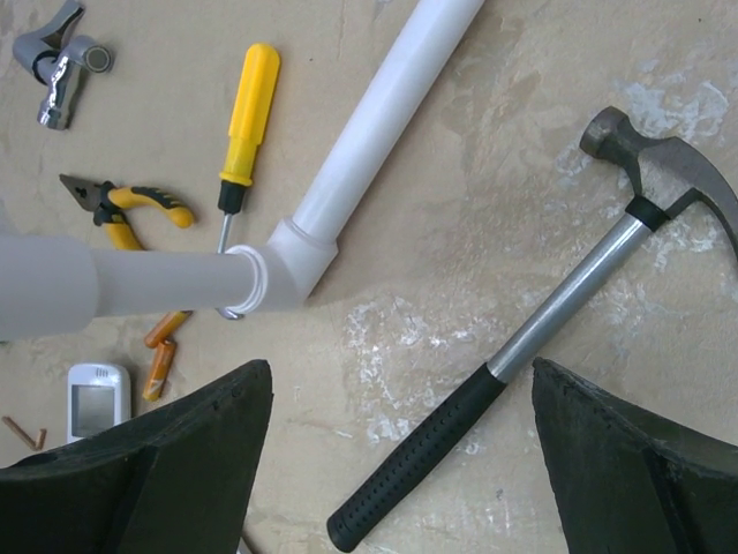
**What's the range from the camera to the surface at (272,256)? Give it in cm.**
24.7 centimeters

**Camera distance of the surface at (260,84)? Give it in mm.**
292 millimeters

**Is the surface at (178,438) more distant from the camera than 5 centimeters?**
Yes

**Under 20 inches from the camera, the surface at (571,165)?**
Yes

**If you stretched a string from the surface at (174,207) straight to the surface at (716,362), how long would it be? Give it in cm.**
30.5 centimeters

